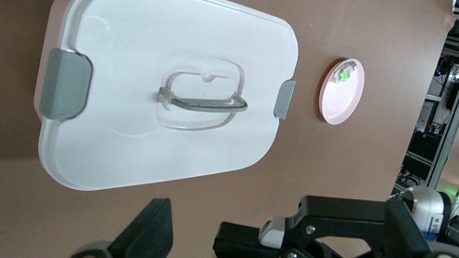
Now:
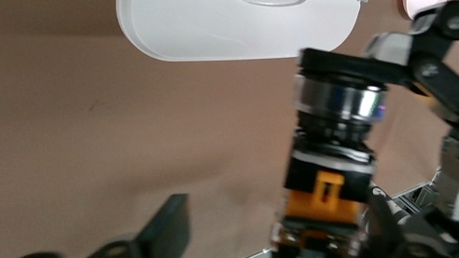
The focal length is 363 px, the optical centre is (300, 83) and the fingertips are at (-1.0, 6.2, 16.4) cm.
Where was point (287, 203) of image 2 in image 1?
out of view
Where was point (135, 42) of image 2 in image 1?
[56, 176]
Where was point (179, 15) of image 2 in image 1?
[105, 146]
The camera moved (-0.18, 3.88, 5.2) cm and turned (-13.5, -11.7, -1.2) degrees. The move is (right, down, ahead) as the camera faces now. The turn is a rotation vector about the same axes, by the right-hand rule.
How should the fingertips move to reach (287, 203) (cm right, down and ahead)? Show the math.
In image 1: out of view, so can't triangulate
Depth by eye: about 16.7 cm
Right of the camera = (x - centre x) * depth / focal length = (287 - 300) * 16.7 / 363 = -0.6 cm
Down from the camera = (y - centre y) * depth / focal length = (203 - 83) * 16.7 / 363 = 5.5 cm
Offset = (right, down, depth) - fingertips = (-0.6, 5.5, 16.7) - (-1.0, 6.2, 16.4) = (0.4, -0.7, 0.3) cm
Is that point where the fingertips would close? yes
